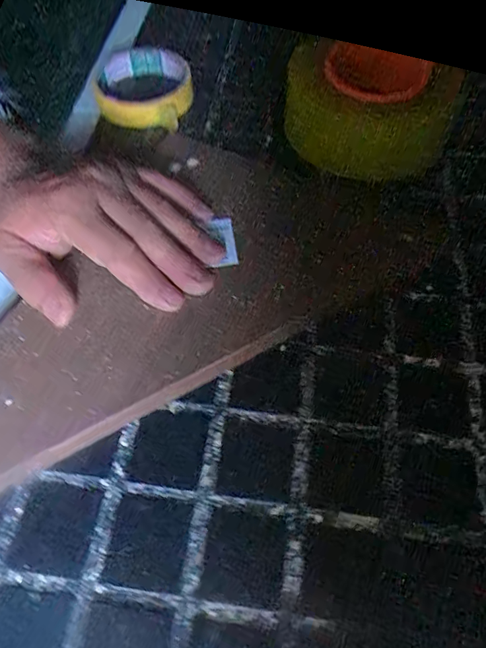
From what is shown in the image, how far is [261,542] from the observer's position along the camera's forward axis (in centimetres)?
24.3

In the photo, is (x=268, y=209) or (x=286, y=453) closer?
(x=286, y=453)

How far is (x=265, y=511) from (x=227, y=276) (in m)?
0.14

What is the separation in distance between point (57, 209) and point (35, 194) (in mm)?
15

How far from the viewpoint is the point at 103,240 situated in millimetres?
280

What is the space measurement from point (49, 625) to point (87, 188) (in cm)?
23.4

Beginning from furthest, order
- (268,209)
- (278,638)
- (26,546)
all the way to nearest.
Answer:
(268,209) > (26,546) > (278,638)

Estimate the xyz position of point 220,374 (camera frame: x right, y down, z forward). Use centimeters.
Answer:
(-1.4, 3.1, 28.8)

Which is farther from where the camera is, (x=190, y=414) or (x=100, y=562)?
(x=190, y=414)

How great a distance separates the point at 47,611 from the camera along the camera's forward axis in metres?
0.23

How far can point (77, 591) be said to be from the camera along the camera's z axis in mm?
232

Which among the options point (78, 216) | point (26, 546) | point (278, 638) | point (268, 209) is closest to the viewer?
point (278, 638)

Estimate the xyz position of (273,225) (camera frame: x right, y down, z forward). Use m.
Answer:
(0.026, -0.085, 0.401)

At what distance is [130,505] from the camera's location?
0.829 feet

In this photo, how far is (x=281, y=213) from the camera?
1.219ft

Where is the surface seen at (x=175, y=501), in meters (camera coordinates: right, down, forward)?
(-0.036, 0.096, 0.253)

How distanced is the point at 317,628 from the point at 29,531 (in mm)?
154

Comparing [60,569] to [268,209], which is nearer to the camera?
[60,569]

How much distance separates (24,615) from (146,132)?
0.35 metres

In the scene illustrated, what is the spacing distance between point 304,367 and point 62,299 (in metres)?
0.15

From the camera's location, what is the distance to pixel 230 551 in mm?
240

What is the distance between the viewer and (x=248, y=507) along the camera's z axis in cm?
25.1

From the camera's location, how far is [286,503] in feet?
0.83
